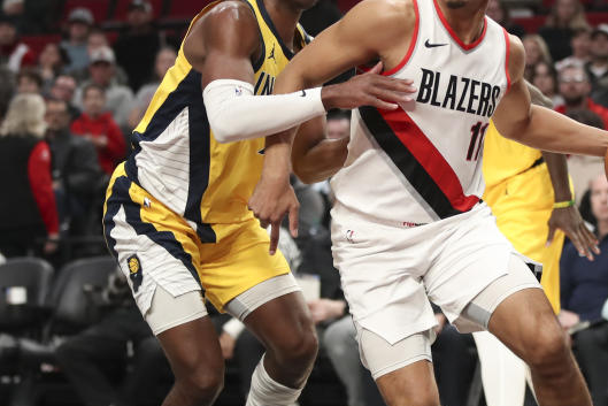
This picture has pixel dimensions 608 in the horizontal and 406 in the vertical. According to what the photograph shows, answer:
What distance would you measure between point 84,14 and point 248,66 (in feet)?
33.3

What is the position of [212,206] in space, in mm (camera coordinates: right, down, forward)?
(-305, 12, 4923)

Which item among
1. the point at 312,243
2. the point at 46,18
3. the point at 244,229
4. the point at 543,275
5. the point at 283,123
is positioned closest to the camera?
the point at 283,123

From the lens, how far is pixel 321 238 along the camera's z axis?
368 inches

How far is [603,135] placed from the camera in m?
4.63

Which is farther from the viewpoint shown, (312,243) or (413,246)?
(312,243)

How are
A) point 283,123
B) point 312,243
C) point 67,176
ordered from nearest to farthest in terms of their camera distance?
point 283,123 → point 312,243 → point 67,176

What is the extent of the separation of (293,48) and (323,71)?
23.9 inches

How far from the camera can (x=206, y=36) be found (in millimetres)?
4707

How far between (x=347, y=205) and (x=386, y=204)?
0.14 meters

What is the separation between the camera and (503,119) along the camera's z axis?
15.3 ft

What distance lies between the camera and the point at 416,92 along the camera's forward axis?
4373 millimetres

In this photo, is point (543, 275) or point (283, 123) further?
point (543, 275)

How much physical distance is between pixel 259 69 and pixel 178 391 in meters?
1.08

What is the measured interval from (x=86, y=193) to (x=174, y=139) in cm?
654

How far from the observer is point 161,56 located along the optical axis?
12.2 meters

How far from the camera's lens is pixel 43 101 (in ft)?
37.4

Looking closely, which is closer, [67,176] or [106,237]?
[106,237]

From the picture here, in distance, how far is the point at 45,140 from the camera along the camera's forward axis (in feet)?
35.6

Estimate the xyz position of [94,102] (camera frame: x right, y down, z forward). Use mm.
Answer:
(-1699, -814, 12103)

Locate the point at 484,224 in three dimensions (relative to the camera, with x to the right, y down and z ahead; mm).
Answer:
(563, 68, 4573)

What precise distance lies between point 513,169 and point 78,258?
18.7ft

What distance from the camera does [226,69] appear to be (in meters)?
4.53
